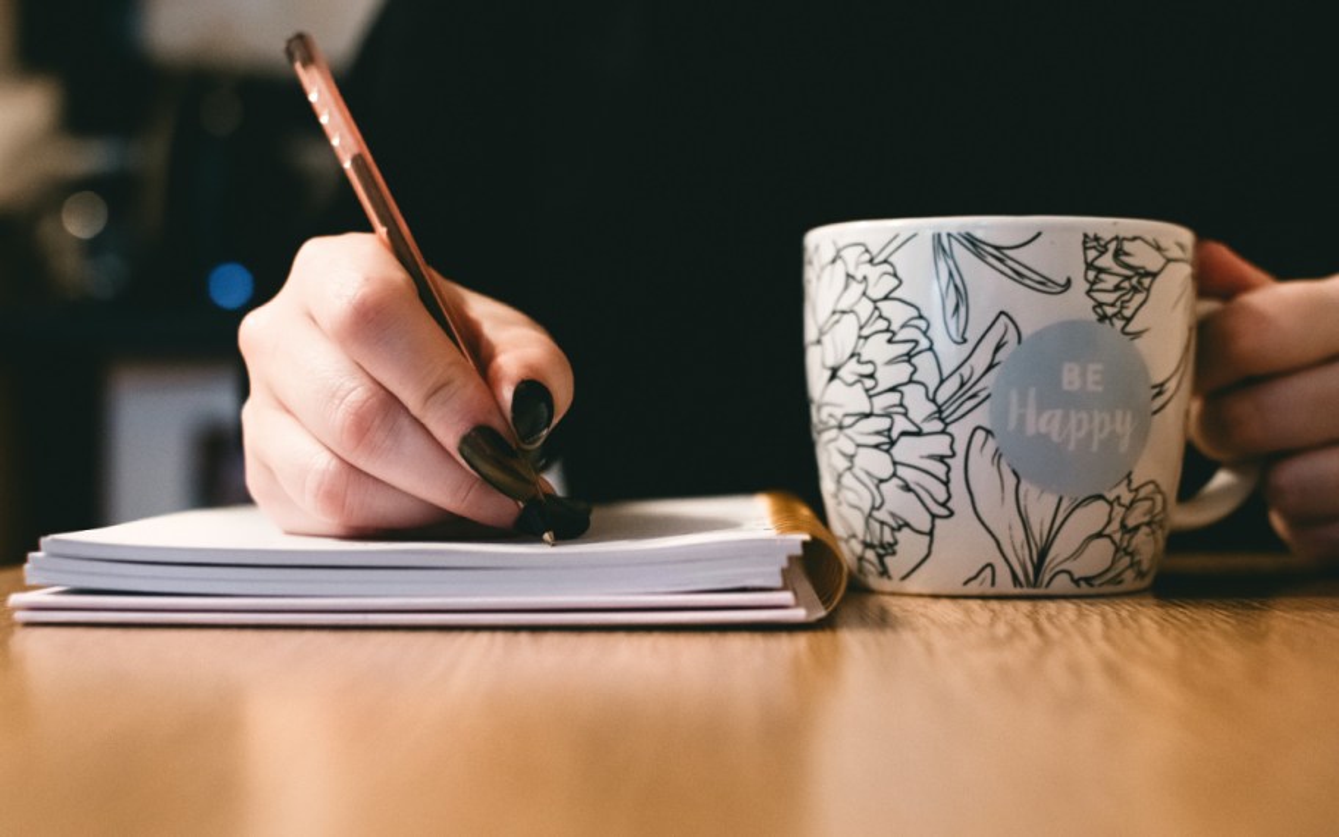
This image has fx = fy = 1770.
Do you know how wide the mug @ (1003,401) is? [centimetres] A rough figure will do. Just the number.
11
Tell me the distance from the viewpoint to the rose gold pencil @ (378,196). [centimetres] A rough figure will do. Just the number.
42
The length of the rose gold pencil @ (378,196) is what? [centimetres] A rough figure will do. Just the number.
13
